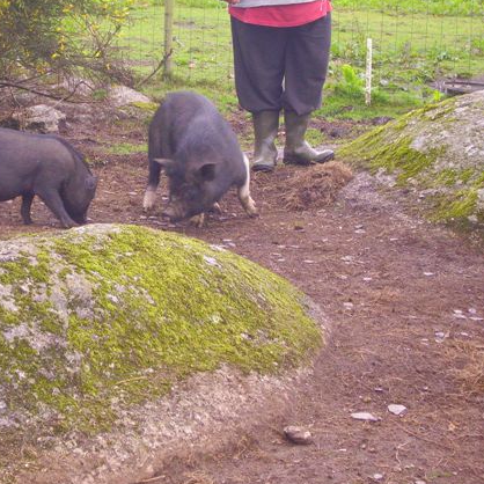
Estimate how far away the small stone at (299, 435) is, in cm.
353.1
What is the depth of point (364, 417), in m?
3.785
